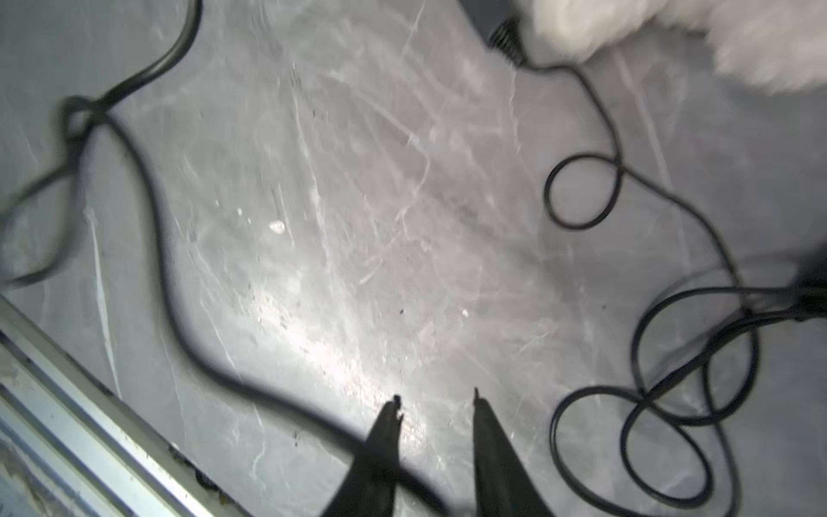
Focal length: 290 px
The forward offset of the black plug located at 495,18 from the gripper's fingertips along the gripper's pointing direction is 8.6 in.
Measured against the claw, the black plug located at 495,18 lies right.
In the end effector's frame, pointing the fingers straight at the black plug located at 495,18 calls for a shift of 2.0 in right and 5.5 in up.
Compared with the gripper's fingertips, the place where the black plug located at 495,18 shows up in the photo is higher.
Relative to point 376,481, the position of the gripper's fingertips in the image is higher.
